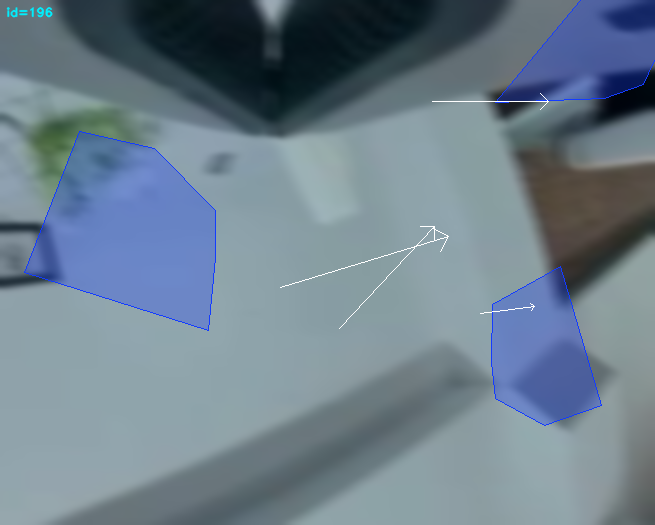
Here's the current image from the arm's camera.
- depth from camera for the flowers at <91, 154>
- 13.9in
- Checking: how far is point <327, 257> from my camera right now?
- 39.7in
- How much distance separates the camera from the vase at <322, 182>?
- 15.5in
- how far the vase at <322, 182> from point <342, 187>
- 0.8in
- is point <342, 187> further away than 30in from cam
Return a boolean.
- False
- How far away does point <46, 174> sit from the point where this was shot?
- 13.8in
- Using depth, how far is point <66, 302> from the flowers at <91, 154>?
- 18.5in
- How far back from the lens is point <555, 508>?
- 36.2in
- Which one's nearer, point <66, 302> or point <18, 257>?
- Point <18, 257>
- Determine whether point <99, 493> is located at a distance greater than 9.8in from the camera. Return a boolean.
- True
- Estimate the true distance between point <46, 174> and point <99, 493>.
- 25.7in
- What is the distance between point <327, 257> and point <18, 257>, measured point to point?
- 28.1in
